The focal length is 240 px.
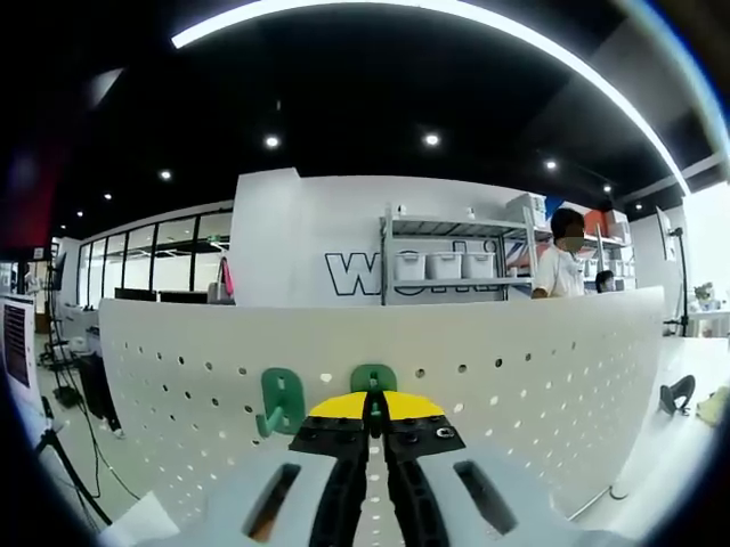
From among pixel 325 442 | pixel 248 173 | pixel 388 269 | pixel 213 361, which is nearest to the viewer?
pixel 325 442

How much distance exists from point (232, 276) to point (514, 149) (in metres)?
3.604

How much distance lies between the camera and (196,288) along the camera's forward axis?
113.42 inches

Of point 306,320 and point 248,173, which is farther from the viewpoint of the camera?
point 248,173

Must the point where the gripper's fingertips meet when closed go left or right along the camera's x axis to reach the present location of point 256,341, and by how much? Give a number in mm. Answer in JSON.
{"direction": "left", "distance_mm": 63}

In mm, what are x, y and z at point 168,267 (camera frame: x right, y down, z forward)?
(-3271, -197, 2864)

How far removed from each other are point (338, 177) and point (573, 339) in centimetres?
284.9

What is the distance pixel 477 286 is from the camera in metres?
2.523

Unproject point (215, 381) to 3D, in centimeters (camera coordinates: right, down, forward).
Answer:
(-9.9, 6.5, 12.0)

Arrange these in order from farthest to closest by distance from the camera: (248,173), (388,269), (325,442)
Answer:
(248,173) > (388,269) > (325,442)

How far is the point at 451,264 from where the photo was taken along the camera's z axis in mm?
2037

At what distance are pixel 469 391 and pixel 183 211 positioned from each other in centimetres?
444.0

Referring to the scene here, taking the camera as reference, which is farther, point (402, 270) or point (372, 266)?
point (372, 266)

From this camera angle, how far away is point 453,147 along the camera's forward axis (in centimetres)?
240.9

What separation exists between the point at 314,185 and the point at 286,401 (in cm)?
280.6

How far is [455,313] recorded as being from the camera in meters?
0.129

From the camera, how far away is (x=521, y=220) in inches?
91.58

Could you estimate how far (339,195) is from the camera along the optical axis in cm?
261.0

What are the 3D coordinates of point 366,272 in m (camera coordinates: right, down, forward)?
(-0.049, -0.069, 2.562)

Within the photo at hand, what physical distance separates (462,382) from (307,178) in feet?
9.508

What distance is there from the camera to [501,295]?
2.551 meters

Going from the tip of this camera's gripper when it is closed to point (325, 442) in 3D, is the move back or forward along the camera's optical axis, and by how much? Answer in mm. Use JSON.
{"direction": "back", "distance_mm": 58}

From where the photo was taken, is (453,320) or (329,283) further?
(329,283)

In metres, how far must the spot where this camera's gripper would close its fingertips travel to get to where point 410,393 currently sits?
0.028

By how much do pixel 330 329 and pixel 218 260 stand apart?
3.591 meters

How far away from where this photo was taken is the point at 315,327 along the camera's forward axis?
0.410ft

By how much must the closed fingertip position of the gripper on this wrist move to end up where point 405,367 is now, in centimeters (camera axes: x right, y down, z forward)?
(2.1, -0.2, 0.1)
